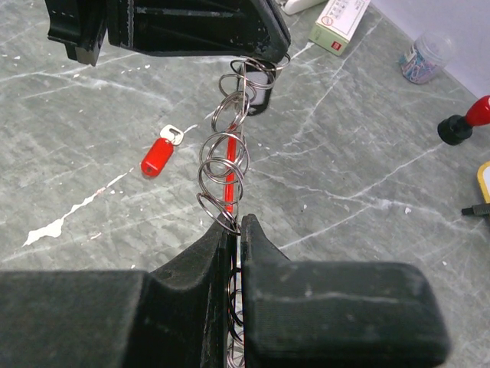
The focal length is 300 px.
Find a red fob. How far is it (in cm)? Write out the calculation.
Pixel: (154, 162)
Edges: (146, 174), (168, 140)
Apparent span = √((168 − 146)² + (174 − 140)²) = 40 px
Actual span ≈ 4.5 cm
Distance from the camera = focal length × actual span / apparent span = 300 × 4.5 / 40 = 33.8 cm
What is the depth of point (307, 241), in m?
0.344
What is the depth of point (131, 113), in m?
0.352
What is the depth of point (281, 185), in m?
0.361
